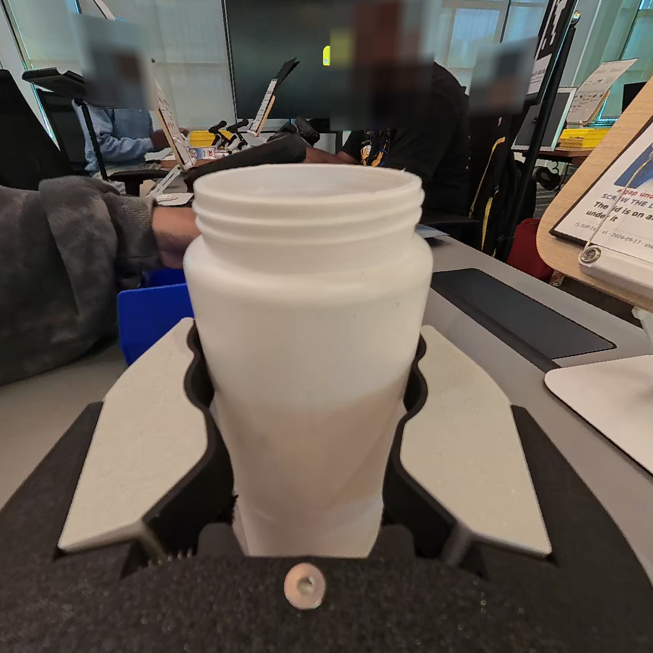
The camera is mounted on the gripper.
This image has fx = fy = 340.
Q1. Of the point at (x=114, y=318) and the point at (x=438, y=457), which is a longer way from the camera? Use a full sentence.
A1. Checking the point at (x=114, y=318) against the point at (x=438, y=457), the farther from the camera turns out to be the point at (x=114, y=318).

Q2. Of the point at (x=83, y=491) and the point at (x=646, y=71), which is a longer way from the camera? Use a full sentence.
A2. Checking the point at (x=83, y=491) against the point at (x=646, y=71), the farther from the camera turns out to be the point at (x=646, y=71).

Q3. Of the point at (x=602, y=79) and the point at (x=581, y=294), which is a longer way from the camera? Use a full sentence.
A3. Checking the point at (x=602, y=79) against the point at (x=581, y=294), the farther from the camera turns out to be the point at (x=602, y=79).

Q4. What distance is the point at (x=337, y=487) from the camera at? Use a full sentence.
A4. The distance between the camera and the point at (x=337, y=487) comes out to 10.8 centimetres.

